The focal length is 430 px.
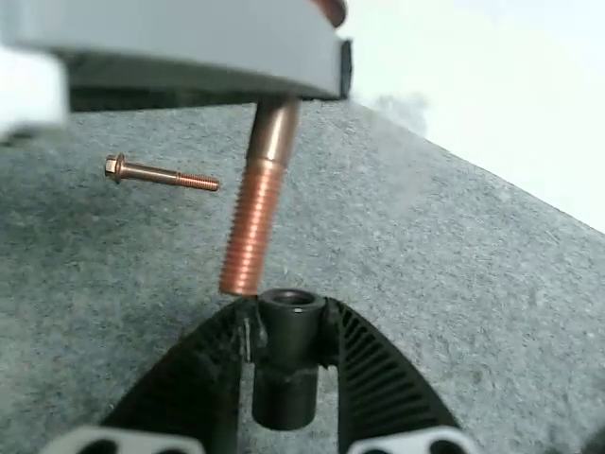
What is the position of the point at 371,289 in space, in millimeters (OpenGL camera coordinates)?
(38, -41, -277)

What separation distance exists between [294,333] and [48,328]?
6.10 inches

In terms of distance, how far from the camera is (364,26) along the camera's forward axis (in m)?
0.443

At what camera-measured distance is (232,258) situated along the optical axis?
8.9 centimetres

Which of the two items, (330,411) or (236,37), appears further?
(330,411)

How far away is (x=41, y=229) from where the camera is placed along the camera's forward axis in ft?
0.808

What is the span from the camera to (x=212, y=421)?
3.13 inches

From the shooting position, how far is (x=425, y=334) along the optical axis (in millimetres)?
262

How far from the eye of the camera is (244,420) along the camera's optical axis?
19.6 cm

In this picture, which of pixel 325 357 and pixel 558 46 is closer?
pixel 325 357

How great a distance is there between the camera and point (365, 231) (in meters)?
0.320

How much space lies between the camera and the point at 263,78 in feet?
0.224

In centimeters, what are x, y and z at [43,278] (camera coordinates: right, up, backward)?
(-14.1, -2.7, -22.4)

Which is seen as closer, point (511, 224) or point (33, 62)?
point (33, 62)

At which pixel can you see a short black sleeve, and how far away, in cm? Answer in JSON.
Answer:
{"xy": [287, 360], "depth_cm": 11.3}

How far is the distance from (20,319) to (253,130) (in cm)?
18.3

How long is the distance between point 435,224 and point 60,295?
0.268 meters

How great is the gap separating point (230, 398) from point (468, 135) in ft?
1.351
